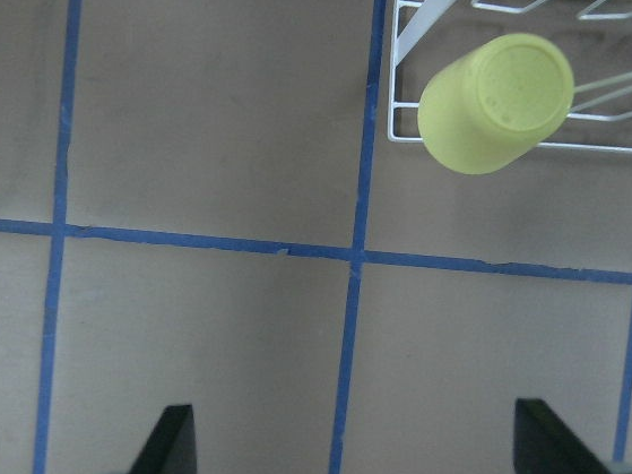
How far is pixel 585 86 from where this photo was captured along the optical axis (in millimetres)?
425

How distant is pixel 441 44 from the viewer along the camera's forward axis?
416 millimetres

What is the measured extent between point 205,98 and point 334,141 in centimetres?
10.7

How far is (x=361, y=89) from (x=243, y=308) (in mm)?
199

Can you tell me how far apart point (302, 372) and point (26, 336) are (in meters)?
0.222

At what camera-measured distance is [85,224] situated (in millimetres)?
415

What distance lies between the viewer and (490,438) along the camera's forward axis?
0.443m

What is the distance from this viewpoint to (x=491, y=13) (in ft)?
1.366

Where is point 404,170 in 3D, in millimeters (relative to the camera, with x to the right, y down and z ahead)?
(71, -54, 424)

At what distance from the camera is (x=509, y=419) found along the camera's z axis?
0.443 metres

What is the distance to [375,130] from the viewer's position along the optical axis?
42.0 centimetres

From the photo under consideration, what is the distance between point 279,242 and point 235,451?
175 millimetres

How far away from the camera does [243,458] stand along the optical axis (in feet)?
1.425

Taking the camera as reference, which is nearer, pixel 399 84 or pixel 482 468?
pixel 399 84

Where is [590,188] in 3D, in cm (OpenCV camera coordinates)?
(22.5, -4.0, 43.2)

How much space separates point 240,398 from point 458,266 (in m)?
0.208

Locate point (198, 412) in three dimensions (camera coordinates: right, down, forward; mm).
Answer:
(-95, 142, 430)

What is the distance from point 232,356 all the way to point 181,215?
0.398ft

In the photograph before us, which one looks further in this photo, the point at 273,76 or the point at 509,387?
the point at 509,387

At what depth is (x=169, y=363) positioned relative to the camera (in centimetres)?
42.6
